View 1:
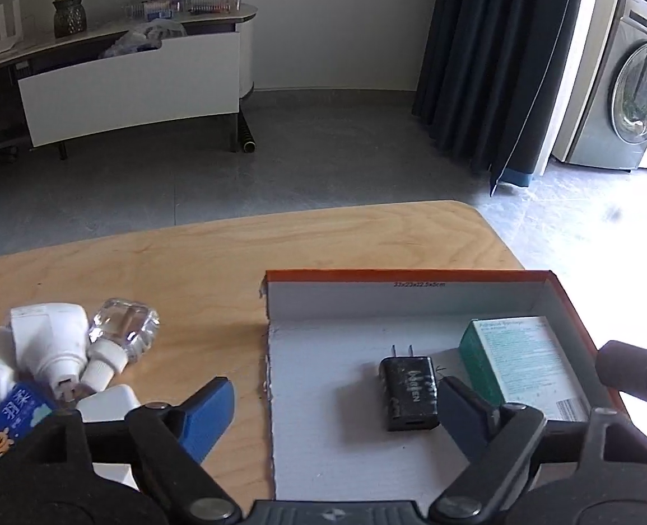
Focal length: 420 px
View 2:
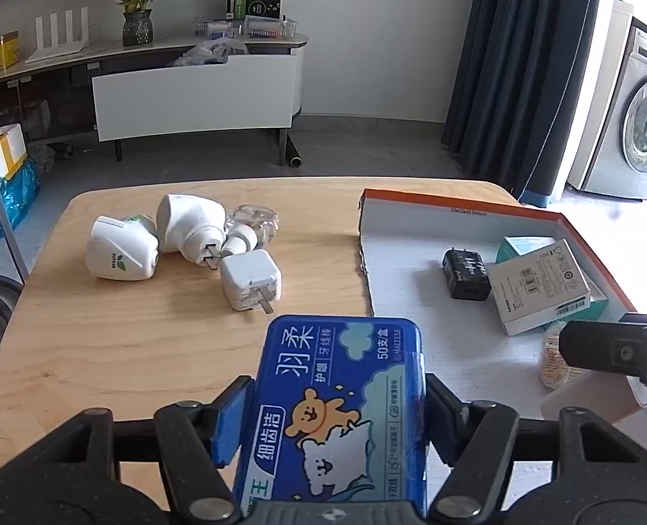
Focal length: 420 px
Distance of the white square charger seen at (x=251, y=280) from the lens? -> 30.5 centimeters
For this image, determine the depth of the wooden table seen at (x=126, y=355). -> 27.1 centimeters
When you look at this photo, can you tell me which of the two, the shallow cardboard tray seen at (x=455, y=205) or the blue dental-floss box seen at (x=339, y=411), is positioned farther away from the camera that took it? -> the shallow cardboard tray
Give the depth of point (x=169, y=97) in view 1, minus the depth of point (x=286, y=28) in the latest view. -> -25.7 centimeters
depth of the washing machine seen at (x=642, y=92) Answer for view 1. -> 134.5 centimeters
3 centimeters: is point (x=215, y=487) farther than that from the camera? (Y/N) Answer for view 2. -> Y
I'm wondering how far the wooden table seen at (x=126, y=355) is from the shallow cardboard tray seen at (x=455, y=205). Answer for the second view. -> 32.0 centimeters
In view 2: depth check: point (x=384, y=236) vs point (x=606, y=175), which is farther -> point (x=606, y=175)
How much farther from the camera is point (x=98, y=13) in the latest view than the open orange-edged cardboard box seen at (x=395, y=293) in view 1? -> 87.5 centimeters
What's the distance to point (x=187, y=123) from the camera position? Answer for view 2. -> 115.5 centimeters
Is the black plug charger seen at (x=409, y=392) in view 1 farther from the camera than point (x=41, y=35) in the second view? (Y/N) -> N
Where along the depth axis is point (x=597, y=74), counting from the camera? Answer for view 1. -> 126.7 centimeters
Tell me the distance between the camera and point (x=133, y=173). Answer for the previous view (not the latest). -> 116.7 centimeters
